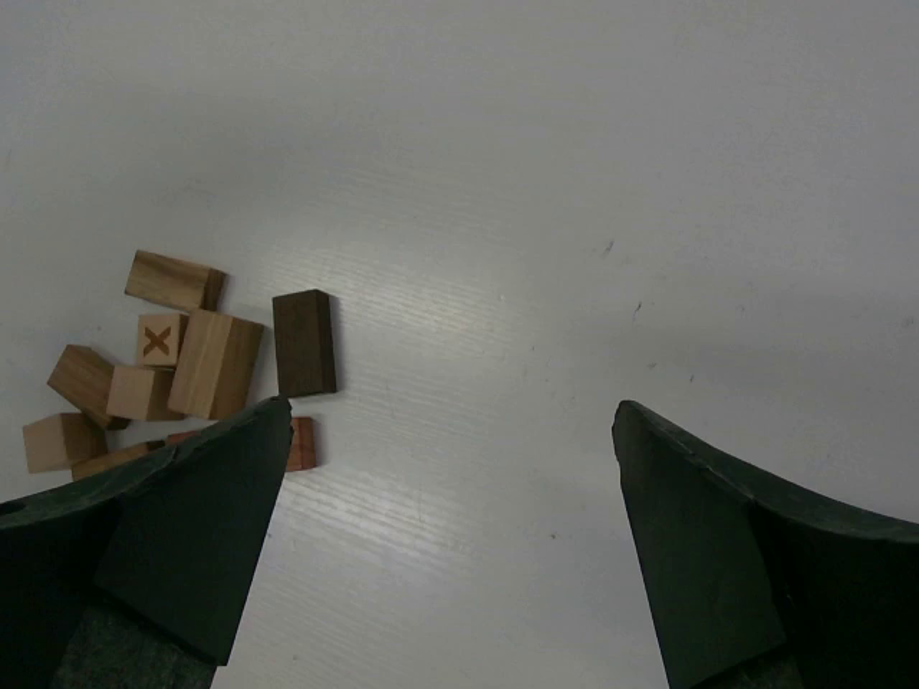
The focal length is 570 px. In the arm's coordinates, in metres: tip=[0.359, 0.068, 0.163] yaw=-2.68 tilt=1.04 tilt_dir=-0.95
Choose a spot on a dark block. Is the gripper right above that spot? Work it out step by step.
Dark block: pixel (303, 342)
Where the gripper would land: (538, 418)
Offset right in the image ≈ -0.130 m
Offset up in the image ≈ 0.042 m
Image right, in the arm's axes = (cos(yaw), sin(yaw)) = (cos(-2.68), sin(-2.68)) = (-0.895, -0.445)
Image up, in the arm's axes = (-sin(yaw), cos(yaw)) = (0.445, -0.895)
Move = offset right * image right + offset up * image up = -0.130 * (-0.895, -0.445) + 0.042 * (0.445, -0.895) = (0.135, 0.020) m
New position = tip + move = (0.359, 0.068) + (0.135, 0.020) = (0.494, 0.088) m
Length of the move = sqrt(0.135^2 + 0.020^2) = 0.136 m
Lined up (within 0.02 m)? 0.136 >= 0.02, so no
